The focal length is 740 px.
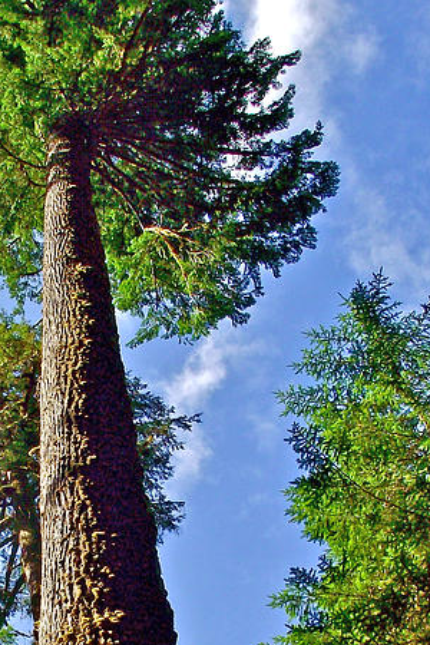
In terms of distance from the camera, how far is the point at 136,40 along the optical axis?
7.88 meters

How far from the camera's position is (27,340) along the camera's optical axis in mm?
9361

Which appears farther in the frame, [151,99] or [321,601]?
[151,99]

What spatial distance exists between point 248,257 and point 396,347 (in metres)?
3.44

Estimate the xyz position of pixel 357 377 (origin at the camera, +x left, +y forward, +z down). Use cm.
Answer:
(-118, 617, 47)

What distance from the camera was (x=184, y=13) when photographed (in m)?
8.42

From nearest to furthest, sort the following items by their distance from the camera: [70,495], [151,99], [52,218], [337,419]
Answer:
1. [70,495]
2. [337,419]
3. [52,218]
4. [151,99]

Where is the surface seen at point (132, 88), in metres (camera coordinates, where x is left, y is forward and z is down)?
(0.88, 8.49, -2.45)

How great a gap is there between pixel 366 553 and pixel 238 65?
20.3 feet

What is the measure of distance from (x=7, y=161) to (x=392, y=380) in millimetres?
4959

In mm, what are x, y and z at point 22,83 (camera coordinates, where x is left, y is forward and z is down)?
(1890, 7772, -2285)

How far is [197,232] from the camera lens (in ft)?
29.3

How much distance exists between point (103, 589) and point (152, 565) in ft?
1.20

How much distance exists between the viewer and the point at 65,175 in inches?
309

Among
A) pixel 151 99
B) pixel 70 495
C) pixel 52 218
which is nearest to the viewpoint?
pixel 70 495

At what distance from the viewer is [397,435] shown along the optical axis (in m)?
5.24

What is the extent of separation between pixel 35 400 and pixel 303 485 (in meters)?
4.29

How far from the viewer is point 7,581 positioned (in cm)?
911

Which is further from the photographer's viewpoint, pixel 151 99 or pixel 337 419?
pixel 151 99

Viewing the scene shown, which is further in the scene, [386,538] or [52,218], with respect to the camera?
[52,218]

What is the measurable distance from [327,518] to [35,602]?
3.51m

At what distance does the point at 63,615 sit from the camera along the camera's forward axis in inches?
150

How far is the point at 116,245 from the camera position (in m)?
10.2
